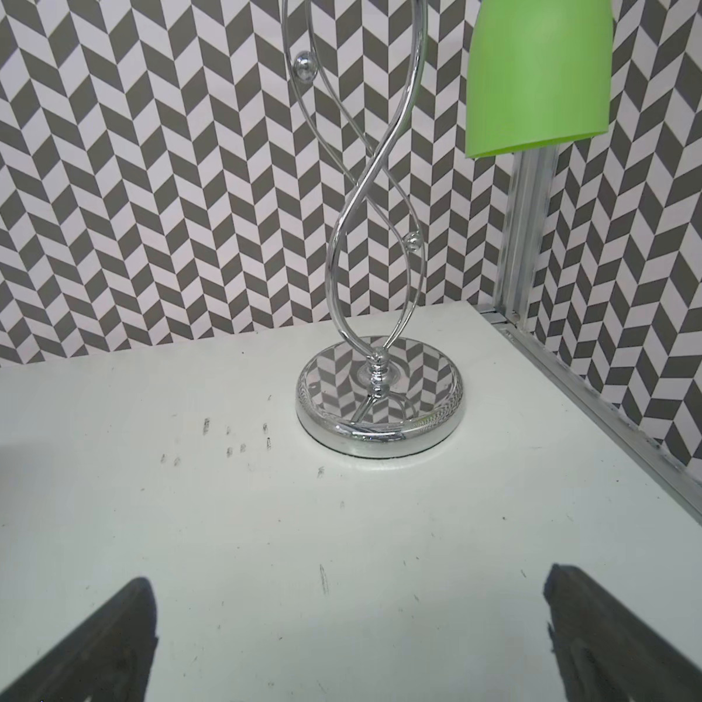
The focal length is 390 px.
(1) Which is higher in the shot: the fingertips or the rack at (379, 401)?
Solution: the rack at (379, 401)
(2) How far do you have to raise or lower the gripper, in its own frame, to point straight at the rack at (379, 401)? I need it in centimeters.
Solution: down: 8.2 cm
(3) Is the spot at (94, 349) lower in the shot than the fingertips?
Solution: no
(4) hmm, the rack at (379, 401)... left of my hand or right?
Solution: right
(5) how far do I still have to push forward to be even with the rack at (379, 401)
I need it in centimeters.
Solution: 21.1 cm
